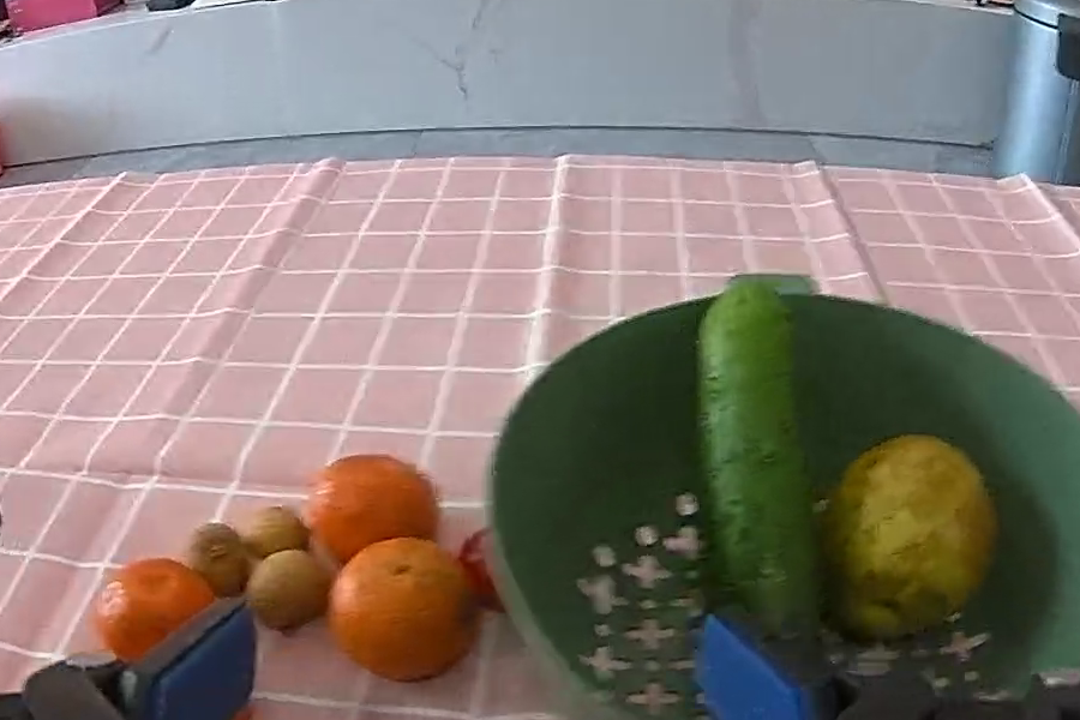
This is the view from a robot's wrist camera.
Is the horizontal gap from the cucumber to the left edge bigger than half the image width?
Yes.
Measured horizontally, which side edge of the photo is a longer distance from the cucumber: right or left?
Left.
